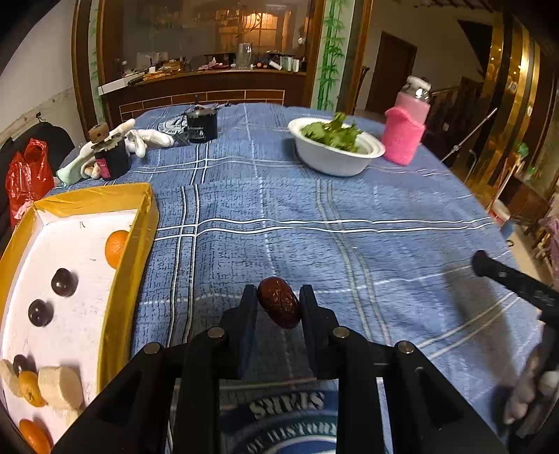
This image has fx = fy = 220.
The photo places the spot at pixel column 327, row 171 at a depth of 29.2 centimetres.
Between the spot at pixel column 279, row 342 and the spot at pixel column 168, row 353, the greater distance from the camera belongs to the spot at pixel column 279, row 342.
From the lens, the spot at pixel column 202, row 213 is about 22.2 centimetres away.
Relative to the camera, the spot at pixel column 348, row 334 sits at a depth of 7.1 centimetres.
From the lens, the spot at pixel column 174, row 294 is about 15.5 centimetres away.
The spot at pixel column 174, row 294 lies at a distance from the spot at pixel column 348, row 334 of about 13.9 centimetres.
